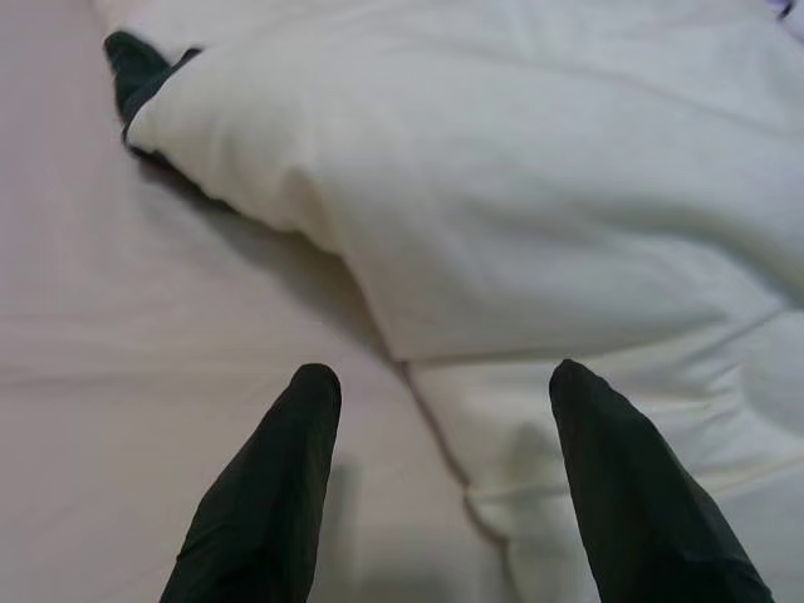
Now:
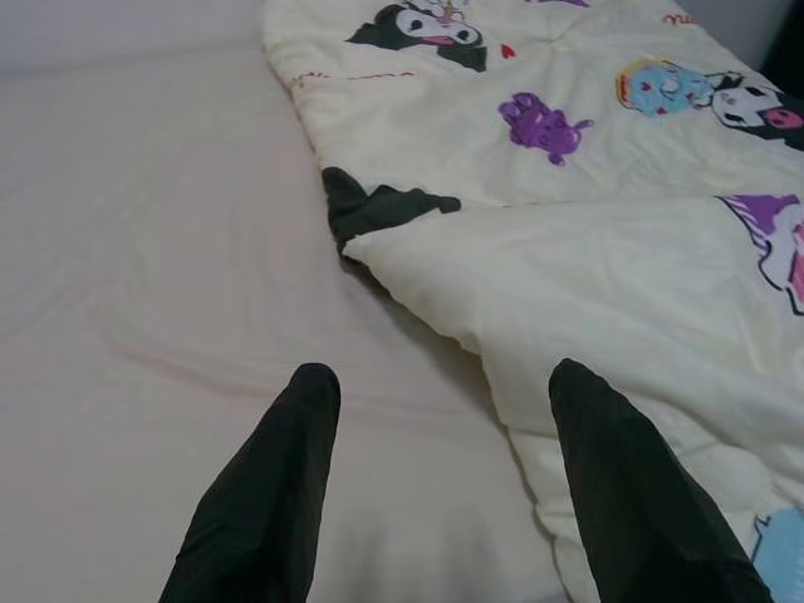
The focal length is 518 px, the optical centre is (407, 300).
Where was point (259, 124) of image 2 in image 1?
[39, 24]
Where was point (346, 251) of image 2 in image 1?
[131, 140]
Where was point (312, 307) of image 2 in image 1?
[90, 234]
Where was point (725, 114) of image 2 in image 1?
out of view
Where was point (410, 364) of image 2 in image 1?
[248, 297]
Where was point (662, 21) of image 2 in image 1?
out of view
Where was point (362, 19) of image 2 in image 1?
out of view
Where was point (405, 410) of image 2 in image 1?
[238, 366]
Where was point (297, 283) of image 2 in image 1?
[69, 204]
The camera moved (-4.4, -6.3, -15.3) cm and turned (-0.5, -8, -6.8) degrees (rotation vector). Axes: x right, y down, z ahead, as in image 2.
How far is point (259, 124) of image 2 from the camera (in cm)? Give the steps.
In image 1: (39, 24)
Lens distortion: small
With the camera's turn undone = (39, 24) rotated by (0.5, 8, 6.8) degrees = (169, 5)
Disparity in y = 5 - 124 = -119 px
Pixels from centre = 5 - 300 = -295 px
Depth = (focal length * move down - pixels from centre * move ahead) / disparity = (518 * (-6.3) - (-295) * (-15.3)) / (-119) = (-3263.4 - 4513.5) / (-119) = -7776.9 / (-119) = 65.4 cm
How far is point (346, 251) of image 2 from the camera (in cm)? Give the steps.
In image 1: (131, 140)
Lens distortion: small
With the camera's turn undone = (131, 140) rotated by (0.5, 8, 6.8) degrees = (237, 119)
Disparity in y = 119 - 251 = -132 px
Pixels from centre = 119 - 300 = -181 px
Depth = (focal length * move down - pixels from centre * move ahead) / disparity = (518 * (-6.3) - (-181) * (-15.3)) / (-132) = (-3263.4 - 2769.3) / (-132) = -6032.7 / (-132) = 45.7 cm
